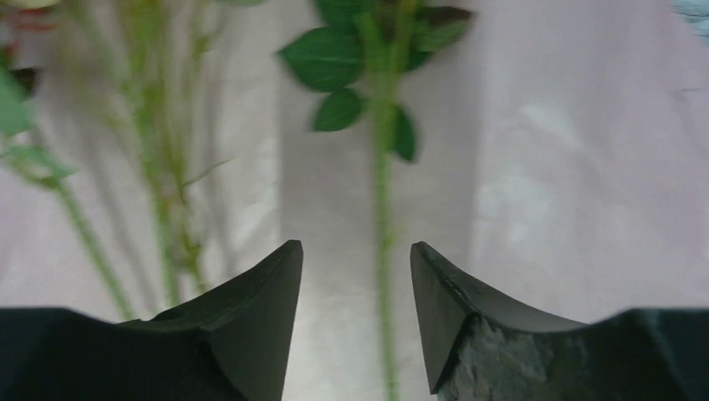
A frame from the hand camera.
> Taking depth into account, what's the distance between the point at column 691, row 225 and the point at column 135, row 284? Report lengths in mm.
Around 312 mm.
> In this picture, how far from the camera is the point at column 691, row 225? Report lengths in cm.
Around 18.5 cm.
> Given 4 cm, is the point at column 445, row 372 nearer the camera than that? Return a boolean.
False
